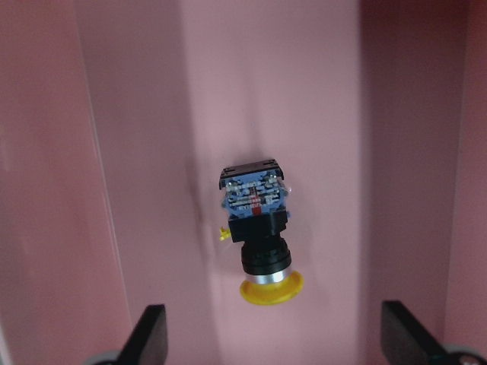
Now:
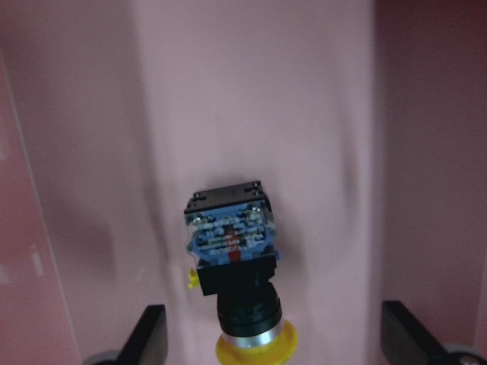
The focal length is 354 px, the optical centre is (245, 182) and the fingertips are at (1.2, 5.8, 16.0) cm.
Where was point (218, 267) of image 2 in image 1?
[245, 219]
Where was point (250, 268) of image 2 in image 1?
[268, 220]
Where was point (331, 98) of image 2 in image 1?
[328, 95]
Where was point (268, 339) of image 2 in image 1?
[281, 278]
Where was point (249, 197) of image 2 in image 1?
[268, 167]
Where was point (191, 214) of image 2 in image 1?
[225, 179]
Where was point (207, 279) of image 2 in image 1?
[236, 229]
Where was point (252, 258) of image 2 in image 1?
[269, 213]
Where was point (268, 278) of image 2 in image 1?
[281, 231]
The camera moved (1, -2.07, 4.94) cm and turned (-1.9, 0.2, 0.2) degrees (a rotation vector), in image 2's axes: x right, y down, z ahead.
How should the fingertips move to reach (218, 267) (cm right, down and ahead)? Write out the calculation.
In image 1: (245, 219)
Lens distortion: small
Without the rotation = (245, 219) rotated by (1.9, -0.2, -0.2) degrees = (244, 207)
Disparity in y = 207 − 267 = -60 px
Pixels from centre = 207 − 182 = 25 px
Depth = (focal length × move down − pixels from centre × move ahead) / disparity = (354 × (-2.07) − 25 × 4.94) / (-60) = (-732.78 − 123.5) / (-60) = -856.28 / (-60) = 14.3 cm
Right of the camera = (x − centre x) × depth / focal length = (218 − 245) × 14.3 / 354 = -1.1 cm
Down from the camera = (y − centre y) × depth / focal length = (267 − 182) × 14.3 / 354 = 3.4 cm
From the fingertips = (right, down, depth) − fingertips = (-1.1, 3.4, 14.3) − (1.2, 5.8, 16.0) = (-2.3, -2.4, -1.7) cm
Between the fingers? no
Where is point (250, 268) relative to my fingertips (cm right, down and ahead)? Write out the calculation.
In image 1: (268, 220)
Lens distortion: small
Without the rotation = (268, 220) rotated by (1.9, -0.2, -0.2) degrees = (267, 208)
Disparity in y = 208 − 268 = -60 px
Pixels from centre = 208 − 182 = 26 px
Depth = (focal length × move down − pixels from centre × move ahead) / disparity = (354 × (-2.07) − 26 × 4.94) / (-60) = (-732.78 − 128.44) / (-60) = -861.22 / (-60) = 14.4 cm
Right of the camera = (x − centre x) × depth / focal length = (250 − 245) × 14.4 / 354 = 0.2 cm
Down from the camera = (y − centre y) × depth / focal length = (268 − 182) × 14.4 / 354 = 3.5 cm
From the fingertips = (right, down, depth) − fingertips = (0.2, 3.5, 14.4) − (1.2, 5.8, 16.0) = (-1.0, -2.3, -1.6) cm
Between the fingers? no
